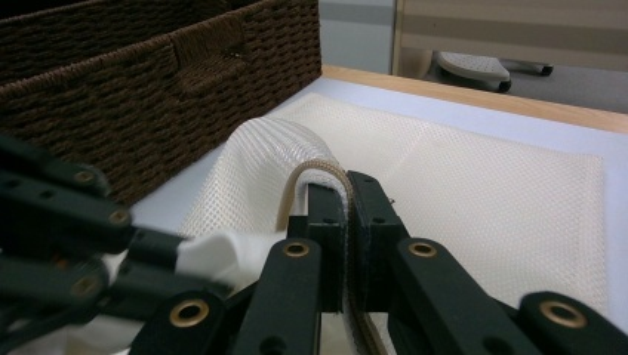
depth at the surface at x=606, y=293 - 184 mm.
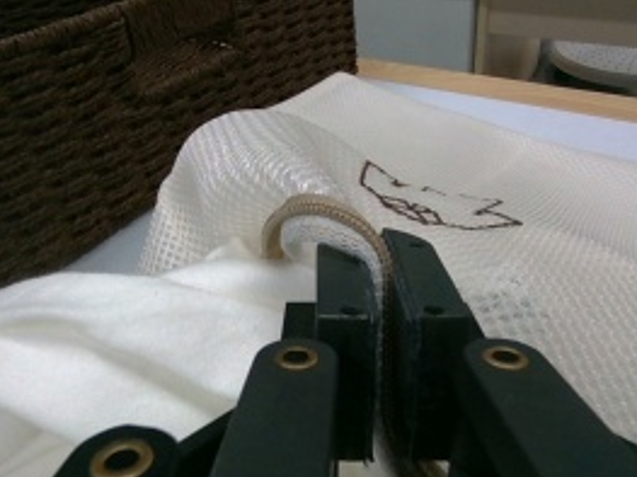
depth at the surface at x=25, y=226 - 270 mm.
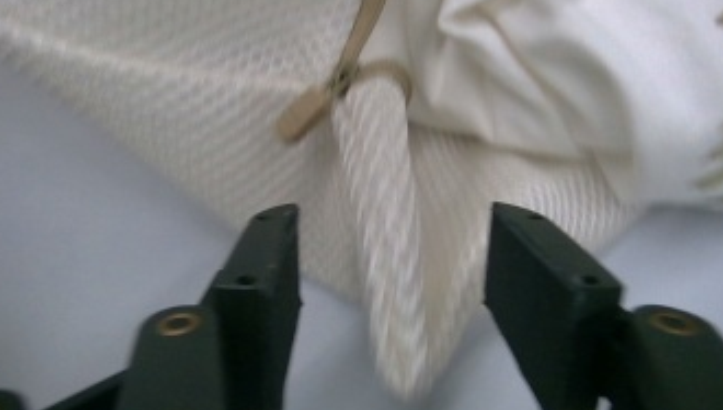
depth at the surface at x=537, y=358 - 79 mm.
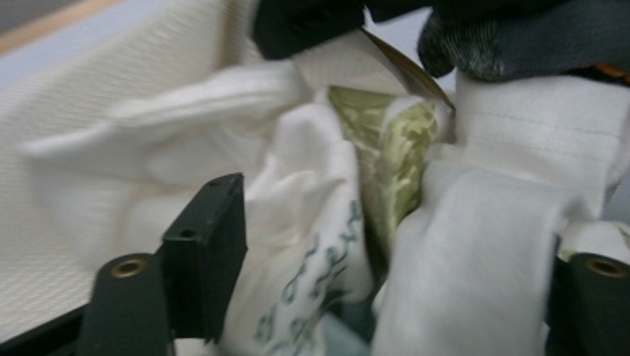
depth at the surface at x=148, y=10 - 349 mm.
